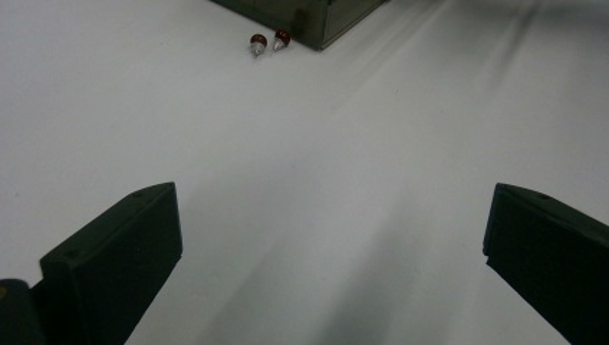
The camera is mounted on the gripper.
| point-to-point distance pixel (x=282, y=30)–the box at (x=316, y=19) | 1.0 inches |
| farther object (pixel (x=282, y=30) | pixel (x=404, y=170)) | pixel (x=282, y=30) |
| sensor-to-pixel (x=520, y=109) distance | 8.1 inches |
